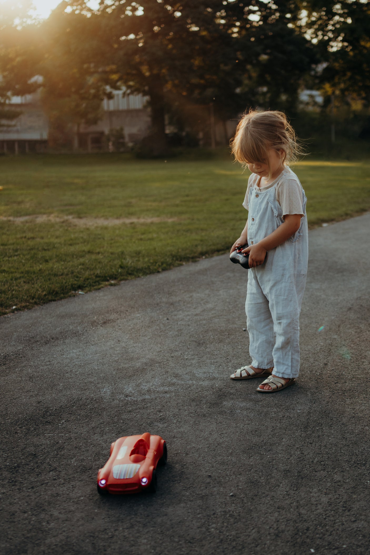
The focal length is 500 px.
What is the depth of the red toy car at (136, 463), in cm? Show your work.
Endpoints: (105, 463), (165, 463)
True size ~ 25.9 cm
Apparent size = 165 - 105 = 60 px
Distance = focal length * true size / apparent size = 500 * 25.9 / 60 = 215.8 cm
